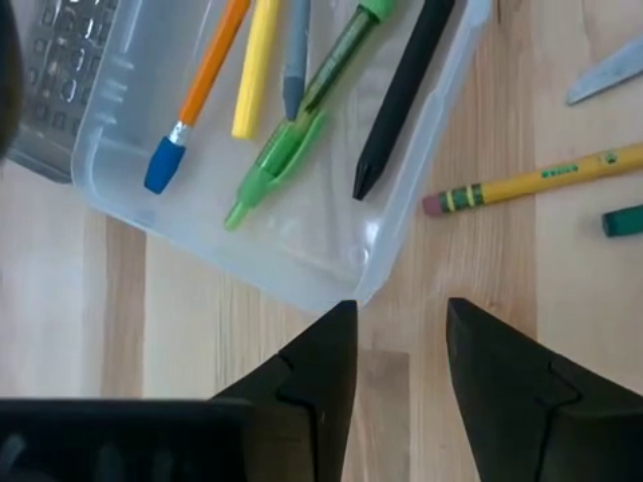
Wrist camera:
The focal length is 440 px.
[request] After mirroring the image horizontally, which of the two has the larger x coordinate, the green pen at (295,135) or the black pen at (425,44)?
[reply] The green pen
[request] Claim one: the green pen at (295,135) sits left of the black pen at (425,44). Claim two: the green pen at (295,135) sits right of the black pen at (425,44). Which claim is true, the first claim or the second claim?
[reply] The first claim
